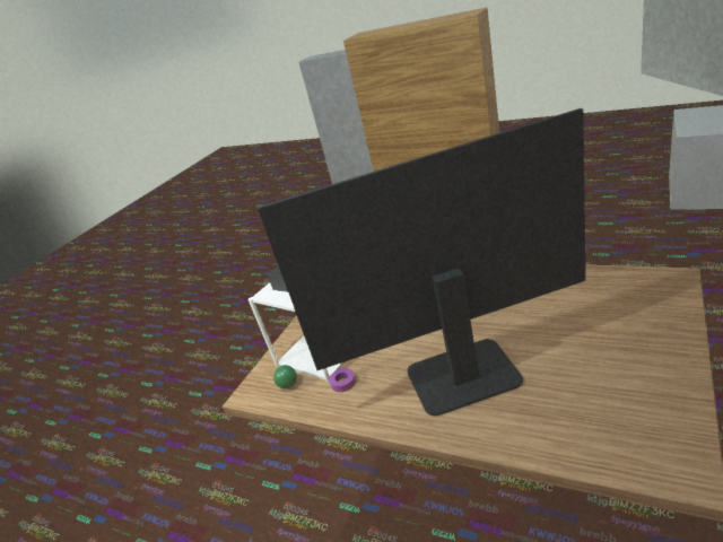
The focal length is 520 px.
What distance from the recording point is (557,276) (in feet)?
3.552

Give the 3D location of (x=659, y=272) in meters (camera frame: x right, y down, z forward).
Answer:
(0.743, 0.004, 1.308)

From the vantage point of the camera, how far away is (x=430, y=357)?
1222mm

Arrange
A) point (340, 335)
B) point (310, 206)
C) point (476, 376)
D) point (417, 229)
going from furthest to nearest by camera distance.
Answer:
1. point (476, 376)
2. point (340, 335)
3. point (417, 229)
4. point (310, 206)

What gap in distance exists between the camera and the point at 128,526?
216.9 centimetres

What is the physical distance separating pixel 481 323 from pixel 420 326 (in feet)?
0.967

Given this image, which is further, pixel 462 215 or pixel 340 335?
pixel 340 335

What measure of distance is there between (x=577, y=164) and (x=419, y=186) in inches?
12.08

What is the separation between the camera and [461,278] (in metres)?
0.999

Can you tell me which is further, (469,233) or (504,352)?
(504,352)

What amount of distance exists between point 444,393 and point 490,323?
0.261 metres

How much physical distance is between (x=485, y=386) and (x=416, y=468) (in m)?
1.123

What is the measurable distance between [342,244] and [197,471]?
71.87 inches

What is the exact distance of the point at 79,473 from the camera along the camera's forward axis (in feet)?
8.186

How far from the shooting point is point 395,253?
97.3cm

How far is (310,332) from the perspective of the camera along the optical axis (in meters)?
1.011

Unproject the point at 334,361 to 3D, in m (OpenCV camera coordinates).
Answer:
(-0.054, 0.183, 1.057)

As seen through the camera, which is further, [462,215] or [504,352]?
[504,352]

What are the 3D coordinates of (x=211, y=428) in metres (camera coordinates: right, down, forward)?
(-0.728, 0.767, 2.549)

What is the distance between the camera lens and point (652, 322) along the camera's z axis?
116.7 cm

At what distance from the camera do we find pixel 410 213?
94.2cm

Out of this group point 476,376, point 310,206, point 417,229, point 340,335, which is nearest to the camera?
point 310,206

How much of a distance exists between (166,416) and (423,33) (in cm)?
232.2
